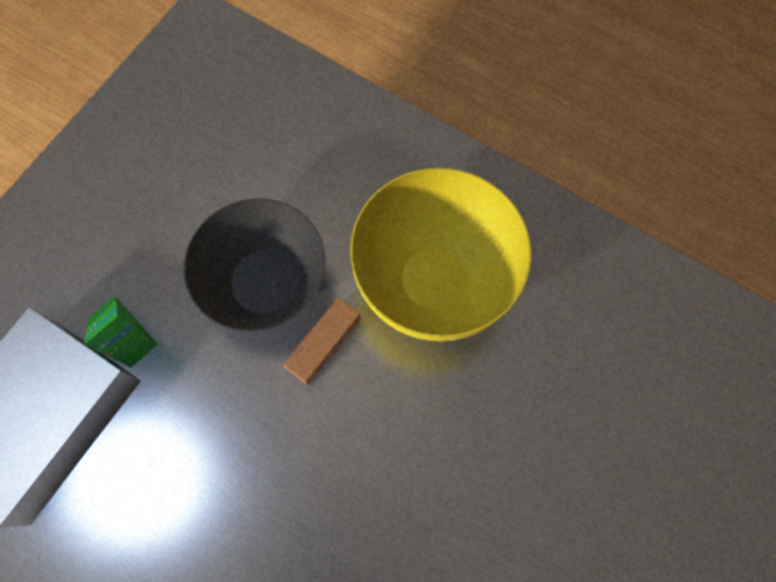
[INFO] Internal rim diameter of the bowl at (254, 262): 20.5 cm
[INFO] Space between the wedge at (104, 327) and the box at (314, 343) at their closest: 20.5 cm
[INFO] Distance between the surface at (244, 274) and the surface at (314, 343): 17.3 cm
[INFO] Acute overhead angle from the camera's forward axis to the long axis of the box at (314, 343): 38°
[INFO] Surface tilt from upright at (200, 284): 29°
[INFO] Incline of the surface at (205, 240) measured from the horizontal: 63°
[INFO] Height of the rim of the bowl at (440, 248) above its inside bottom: 13.1 cm
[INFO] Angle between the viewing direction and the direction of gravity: 18°
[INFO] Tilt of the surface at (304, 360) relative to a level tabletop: 0°
